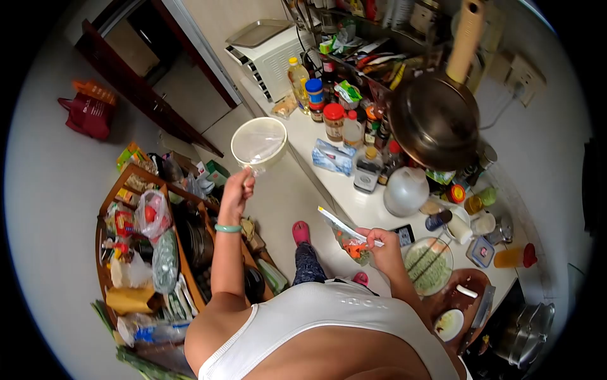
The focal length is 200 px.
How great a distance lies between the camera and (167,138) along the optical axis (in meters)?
1.718

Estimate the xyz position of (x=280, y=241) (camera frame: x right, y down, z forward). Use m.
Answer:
(-0.172, 0.440, 1.567)

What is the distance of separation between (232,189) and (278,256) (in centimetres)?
125.5

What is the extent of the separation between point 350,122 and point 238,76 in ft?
3.370

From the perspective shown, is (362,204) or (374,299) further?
(362,204)

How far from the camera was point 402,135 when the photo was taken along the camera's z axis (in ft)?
1.183

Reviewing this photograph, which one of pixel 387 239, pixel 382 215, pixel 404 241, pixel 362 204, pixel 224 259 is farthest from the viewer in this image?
pixel 362 204

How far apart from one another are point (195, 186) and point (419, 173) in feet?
4.028

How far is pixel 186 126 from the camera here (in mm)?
1519

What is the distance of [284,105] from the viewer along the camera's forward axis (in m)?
0.951

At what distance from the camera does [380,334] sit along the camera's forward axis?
0.183 metres

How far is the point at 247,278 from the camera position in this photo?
94.7 centimetres

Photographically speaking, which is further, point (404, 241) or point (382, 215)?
point (382, 215)

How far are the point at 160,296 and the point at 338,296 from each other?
66.9 cm

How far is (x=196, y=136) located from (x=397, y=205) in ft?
6.149

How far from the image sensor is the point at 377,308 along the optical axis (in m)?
0.244

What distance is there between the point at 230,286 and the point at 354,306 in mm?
281

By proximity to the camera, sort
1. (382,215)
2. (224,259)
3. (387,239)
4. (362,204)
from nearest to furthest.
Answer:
(387,239) → (224,259) → (382,215) → (362,204)

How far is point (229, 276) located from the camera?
391 millimetres

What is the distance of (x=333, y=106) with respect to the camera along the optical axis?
71.2 centimetres

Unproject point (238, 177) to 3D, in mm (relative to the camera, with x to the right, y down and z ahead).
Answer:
(-147, -24, 439)

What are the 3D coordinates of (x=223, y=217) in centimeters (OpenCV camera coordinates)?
(-17.7, 6.7, 41.6)
